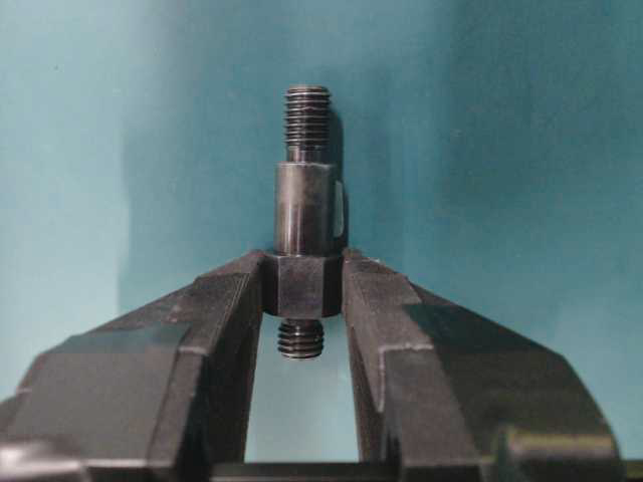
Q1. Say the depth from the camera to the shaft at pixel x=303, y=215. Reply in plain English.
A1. The camera is 16 cm from the shaft at pixel x=303, y=215.

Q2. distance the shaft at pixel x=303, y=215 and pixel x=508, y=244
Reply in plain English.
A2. About 5 cm.

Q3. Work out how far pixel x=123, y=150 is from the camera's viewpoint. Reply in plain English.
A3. Around 16 cm.

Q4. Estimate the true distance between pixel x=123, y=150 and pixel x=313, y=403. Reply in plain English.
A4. roughly 8 cm

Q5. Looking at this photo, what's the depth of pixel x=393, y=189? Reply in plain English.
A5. Roughly 17 cm from the viewpoint.

